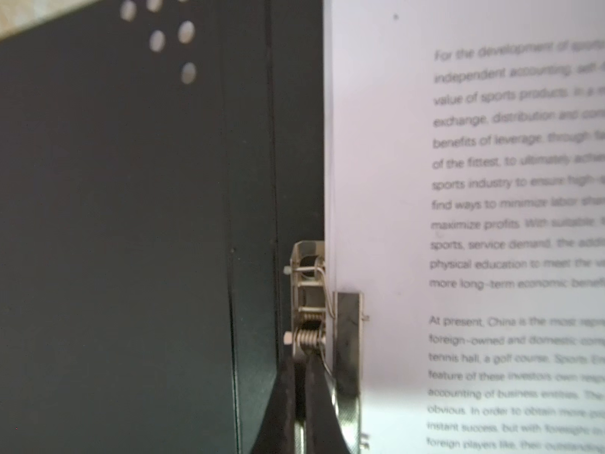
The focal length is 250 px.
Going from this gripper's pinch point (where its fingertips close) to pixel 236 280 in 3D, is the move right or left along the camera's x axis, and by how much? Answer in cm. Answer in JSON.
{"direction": "left", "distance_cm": 3.2}

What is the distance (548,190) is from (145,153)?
0.18 metres

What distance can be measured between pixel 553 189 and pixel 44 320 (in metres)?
0.28

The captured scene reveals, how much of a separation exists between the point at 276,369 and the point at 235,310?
0.121ft

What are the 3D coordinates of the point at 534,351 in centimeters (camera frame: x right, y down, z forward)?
(8.5, 4.3, 9.5)

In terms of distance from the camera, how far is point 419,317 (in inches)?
3.92

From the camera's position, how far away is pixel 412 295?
100mm

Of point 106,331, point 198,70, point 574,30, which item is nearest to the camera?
point 574,30

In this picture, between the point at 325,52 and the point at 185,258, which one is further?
the point at 185,258

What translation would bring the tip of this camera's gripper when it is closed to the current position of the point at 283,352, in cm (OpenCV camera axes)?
(-0.7, 1.1, 3.9)

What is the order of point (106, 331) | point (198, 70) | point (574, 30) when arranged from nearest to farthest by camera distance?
point (574, 30) → point (198, 70) → point (106, 331)

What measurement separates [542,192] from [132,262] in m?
0.19

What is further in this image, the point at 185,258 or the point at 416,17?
the point at 185,258

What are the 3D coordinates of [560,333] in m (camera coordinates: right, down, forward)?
(0.093, 0.036, 0.093)

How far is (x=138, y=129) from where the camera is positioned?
5.45 inches

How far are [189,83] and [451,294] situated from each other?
0.496 ft

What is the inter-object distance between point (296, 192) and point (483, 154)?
7.4 centimetres

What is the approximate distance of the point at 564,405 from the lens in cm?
9.5

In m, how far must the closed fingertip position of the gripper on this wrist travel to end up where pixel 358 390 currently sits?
0.03

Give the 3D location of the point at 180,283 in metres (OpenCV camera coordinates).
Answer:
(-0.067, 0.030, 0.139)

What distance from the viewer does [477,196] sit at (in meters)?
0.09

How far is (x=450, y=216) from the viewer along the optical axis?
9.4 cm

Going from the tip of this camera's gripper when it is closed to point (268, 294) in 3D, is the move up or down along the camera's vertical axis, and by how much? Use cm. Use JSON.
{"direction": "up", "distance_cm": 1.8}

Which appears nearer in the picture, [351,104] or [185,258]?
[351,104]

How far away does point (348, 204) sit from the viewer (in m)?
0.10

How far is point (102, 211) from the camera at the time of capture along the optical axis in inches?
5.85

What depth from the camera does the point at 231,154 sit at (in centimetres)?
12.8
